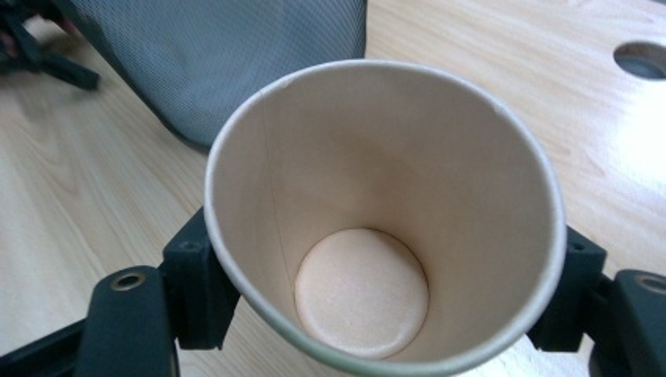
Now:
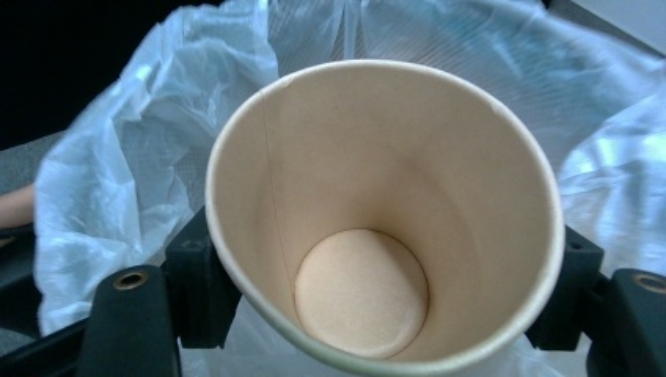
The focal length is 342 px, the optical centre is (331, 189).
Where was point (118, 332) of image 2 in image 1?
on the gripper
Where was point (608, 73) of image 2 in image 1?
out of view
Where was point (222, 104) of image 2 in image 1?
out of view
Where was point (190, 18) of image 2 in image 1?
out of view
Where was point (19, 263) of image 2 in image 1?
out of view
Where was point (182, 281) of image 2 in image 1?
on the gripper
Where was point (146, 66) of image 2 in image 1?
out of view
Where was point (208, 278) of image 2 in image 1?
on the gripper
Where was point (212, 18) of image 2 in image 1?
out of view
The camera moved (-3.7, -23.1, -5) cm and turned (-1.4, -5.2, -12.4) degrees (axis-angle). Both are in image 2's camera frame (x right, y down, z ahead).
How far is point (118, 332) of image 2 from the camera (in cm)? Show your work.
Same point in image 1: it moves with the camera, so can't triangulate
Depth by eye ≈ 5.3 cm
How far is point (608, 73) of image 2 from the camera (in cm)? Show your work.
Same point in image 1: out of view, so can't triangulate
Depth by eye ≈ 15.3 cm
